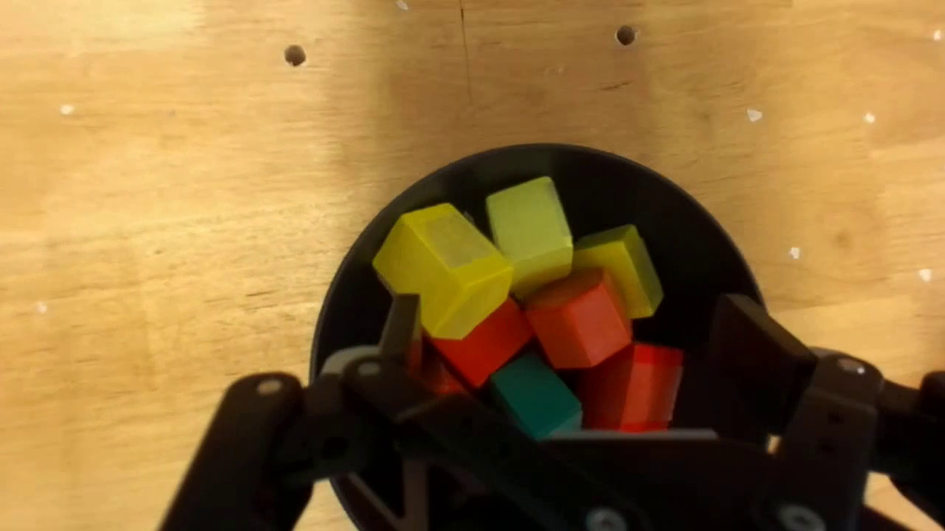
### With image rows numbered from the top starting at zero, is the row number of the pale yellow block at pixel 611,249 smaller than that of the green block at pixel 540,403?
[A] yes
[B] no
A

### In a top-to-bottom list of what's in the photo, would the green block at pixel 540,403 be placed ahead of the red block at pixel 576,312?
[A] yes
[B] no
B

